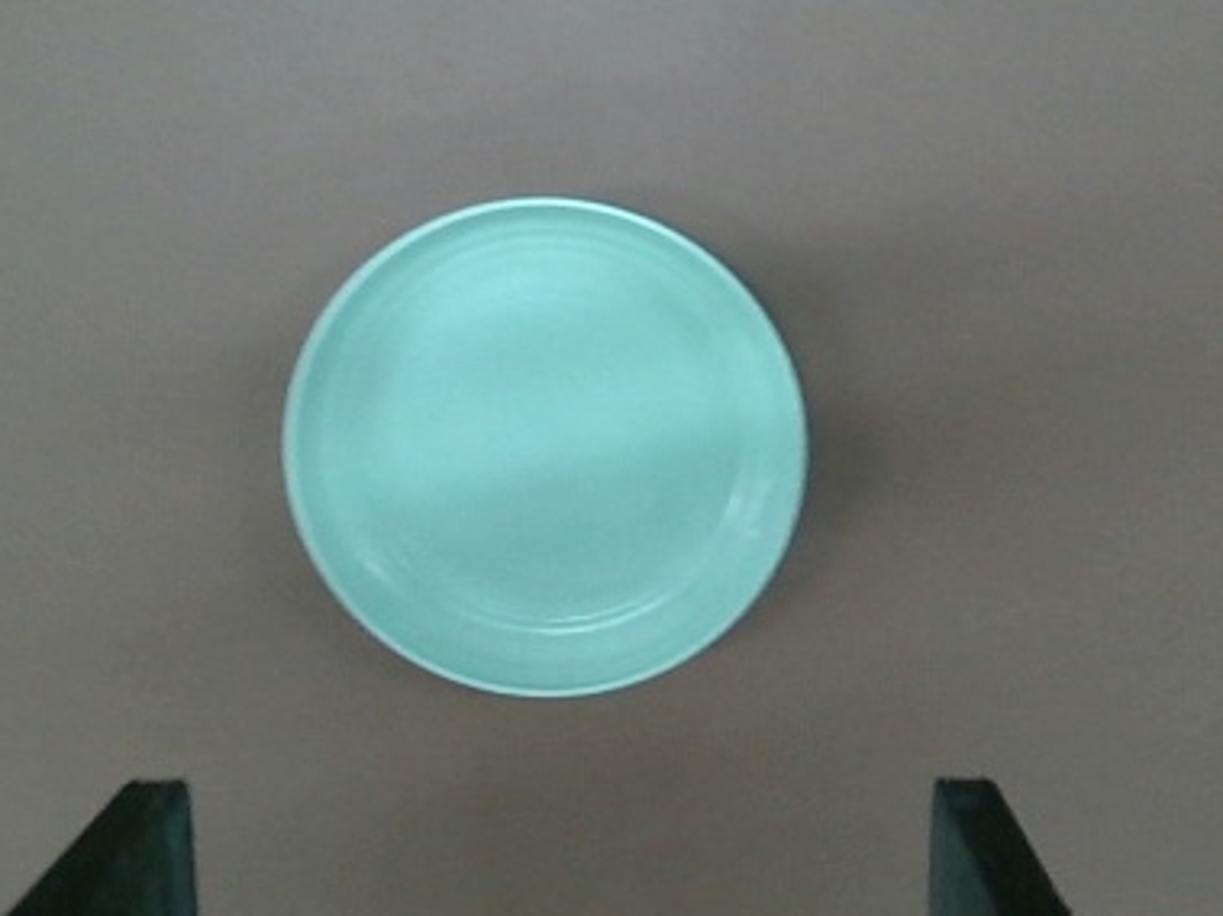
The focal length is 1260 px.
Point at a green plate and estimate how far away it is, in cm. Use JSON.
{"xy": [546, 424], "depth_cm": 49.7}
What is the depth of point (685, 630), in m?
0.497
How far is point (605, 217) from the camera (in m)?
0.468
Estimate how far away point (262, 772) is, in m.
0.527
